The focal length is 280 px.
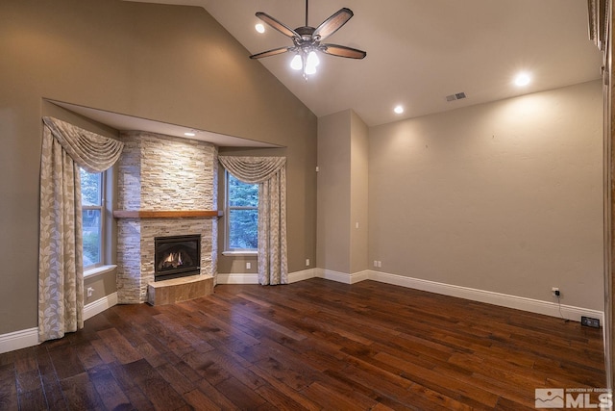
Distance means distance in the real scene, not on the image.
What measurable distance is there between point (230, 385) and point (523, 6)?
16.1 ft

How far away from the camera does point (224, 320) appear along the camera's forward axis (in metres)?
3.79

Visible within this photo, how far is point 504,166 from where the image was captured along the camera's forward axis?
4.39 m

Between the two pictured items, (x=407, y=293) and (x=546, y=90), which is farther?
(x=407, y=293)

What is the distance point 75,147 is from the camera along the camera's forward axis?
11.3 ft

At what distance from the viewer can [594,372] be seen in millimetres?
2615

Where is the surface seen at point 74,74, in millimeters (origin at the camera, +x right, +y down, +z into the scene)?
(-2698, -1513, 3293)

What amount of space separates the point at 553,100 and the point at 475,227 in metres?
2.08

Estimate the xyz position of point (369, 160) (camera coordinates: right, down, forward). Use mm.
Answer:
(1316, -959, 6039)

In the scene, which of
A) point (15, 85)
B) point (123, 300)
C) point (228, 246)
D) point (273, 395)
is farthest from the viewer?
point (228, 246)

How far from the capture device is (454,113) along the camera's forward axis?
4914mm

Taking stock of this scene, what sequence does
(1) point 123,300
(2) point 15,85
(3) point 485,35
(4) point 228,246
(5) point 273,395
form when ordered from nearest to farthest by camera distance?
(5) point 273,395 < (2) point 15,85 < (3) point 485,35 < (1) point 123,300 < (4) point 228,246

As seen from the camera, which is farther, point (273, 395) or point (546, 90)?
point (546, 90)

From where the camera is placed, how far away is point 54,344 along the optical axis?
10.2 feet

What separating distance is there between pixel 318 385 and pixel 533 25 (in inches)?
179

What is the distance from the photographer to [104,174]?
173 inches

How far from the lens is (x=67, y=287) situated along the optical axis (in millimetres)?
3367

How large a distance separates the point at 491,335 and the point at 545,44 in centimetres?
360

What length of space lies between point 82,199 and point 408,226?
5246 mm

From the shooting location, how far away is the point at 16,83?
2.96 m

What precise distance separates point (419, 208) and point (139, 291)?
4.94 metres

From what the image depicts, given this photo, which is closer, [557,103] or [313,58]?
[313,58]

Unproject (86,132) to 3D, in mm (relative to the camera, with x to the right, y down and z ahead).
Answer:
(-2861, -947, 3689)
